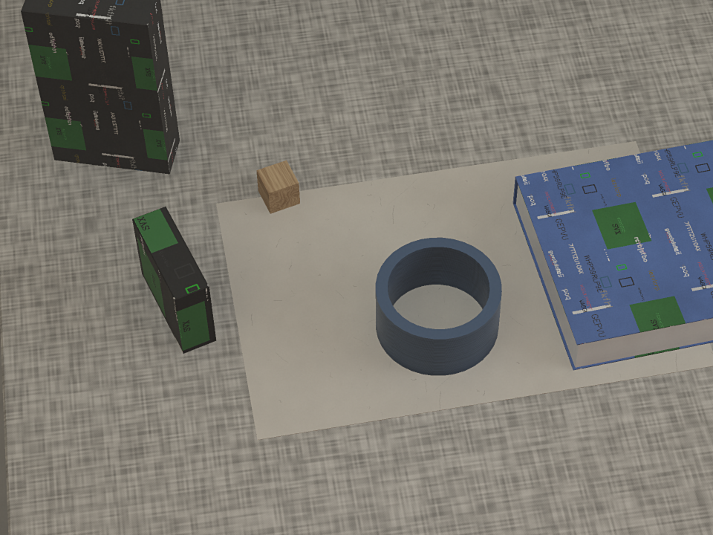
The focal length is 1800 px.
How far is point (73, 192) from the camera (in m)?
1.459
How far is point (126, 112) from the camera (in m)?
1.416
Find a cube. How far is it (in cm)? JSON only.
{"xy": [278, 186], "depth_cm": 142.6}
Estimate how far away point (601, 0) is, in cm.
158.3
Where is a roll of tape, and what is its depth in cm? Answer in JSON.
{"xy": [443, 270], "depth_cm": 138.3}
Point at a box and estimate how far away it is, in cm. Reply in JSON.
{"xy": [104, 82], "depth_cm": 139.1}
